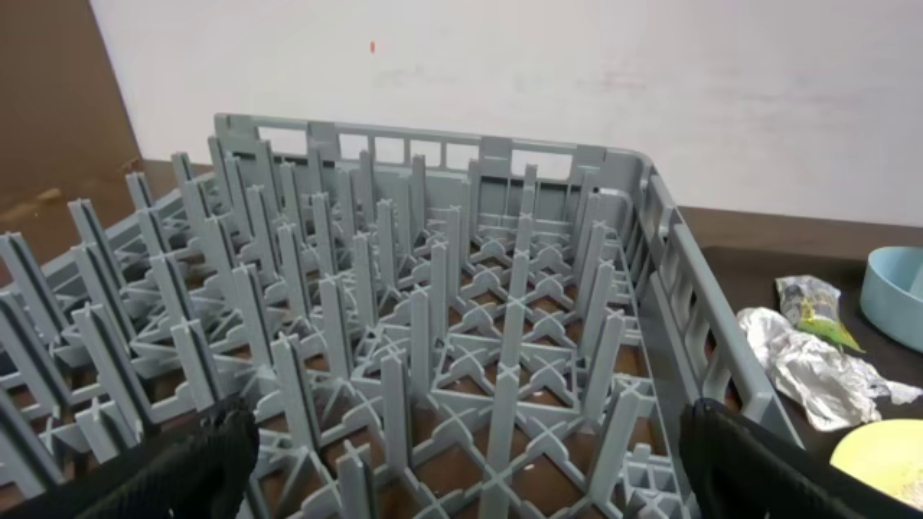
What's the sideways correction so the jaws line up with the light blue bowl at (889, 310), in inches? Round it.

right: 14

Is the tool tip left of the grey dish rack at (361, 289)? True or false?

false

How deep is the light blue bowl relative to the fingertips, in the gripper's pointing direction, in inches? Round it. Just the number.

10

What's the along-axis gap between the gripper tips and the grey dish rack, in inches? Round it. Just the number.

9

